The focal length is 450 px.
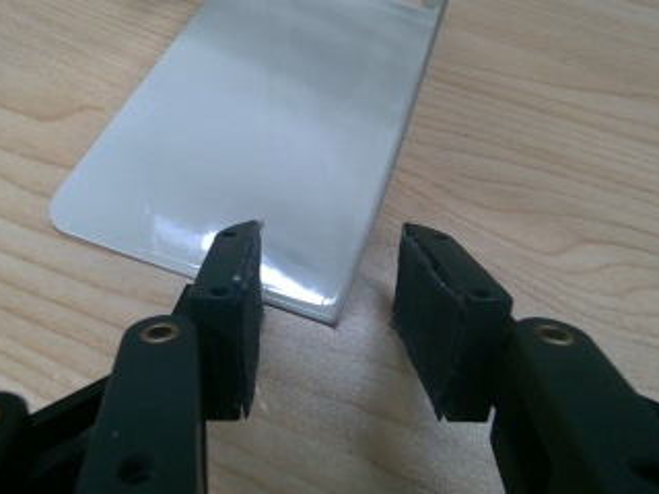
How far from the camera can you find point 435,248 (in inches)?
3.39

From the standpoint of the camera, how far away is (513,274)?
0.393ft

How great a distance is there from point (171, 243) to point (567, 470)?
0.10 metres

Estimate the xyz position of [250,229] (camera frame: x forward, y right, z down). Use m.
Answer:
(0.093, -0.017, -0.004)

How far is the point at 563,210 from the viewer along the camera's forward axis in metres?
0.13

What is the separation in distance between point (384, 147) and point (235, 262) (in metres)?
0.08

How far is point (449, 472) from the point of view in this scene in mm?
94

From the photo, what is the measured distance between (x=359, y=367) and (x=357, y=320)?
0.01m

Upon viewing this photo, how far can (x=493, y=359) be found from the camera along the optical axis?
0.238 ft

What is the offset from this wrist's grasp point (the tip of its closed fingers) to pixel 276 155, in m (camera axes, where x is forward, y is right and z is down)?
(0.021, -0.016, -0.034)

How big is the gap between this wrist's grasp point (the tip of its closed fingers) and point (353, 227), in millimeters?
17

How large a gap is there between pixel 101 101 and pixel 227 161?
0.164 ft

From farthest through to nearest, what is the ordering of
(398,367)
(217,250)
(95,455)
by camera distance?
(398,367), (217,250), (95,455)

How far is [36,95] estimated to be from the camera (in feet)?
0.46

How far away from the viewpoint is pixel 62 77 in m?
0.14

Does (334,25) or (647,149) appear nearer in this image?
(647,149)

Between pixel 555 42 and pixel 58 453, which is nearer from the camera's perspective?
pixel 58 453

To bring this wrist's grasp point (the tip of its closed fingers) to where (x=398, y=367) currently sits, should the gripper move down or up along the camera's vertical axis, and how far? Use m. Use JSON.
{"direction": "down", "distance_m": 0.021}

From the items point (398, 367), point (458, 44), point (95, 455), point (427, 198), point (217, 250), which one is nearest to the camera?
point (95, 455)

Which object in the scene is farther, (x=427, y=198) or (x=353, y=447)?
(x=427, y=198)

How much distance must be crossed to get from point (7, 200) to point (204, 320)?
9.0 centimetres

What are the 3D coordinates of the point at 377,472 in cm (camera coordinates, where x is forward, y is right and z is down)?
(9.3, 1.0, 4.7)

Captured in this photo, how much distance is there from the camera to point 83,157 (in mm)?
128

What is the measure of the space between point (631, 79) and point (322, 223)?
12.5cm

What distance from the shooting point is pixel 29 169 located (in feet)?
0.41

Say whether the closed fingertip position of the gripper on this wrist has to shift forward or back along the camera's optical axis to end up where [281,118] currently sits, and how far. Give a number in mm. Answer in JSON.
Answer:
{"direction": "forward", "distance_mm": 29}

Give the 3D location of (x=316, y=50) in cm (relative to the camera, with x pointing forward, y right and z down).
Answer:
(16.0, -0.5, -7.0)
